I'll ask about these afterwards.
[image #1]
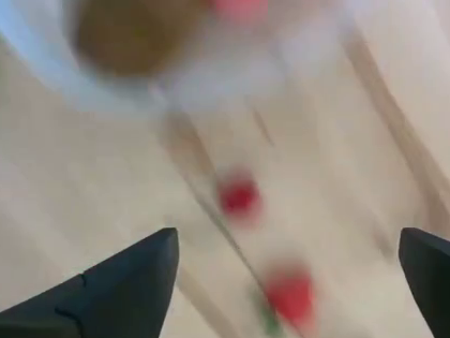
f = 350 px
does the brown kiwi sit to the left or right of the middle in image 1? Left.
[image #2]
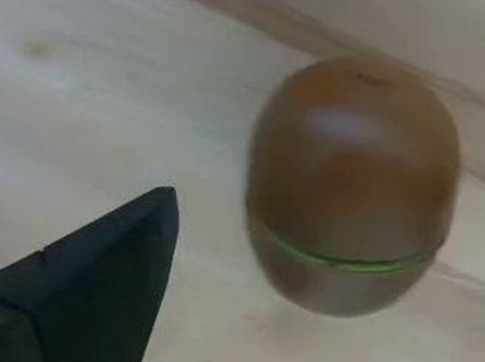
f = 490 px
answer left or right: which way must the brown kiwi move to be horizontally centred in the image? Left.
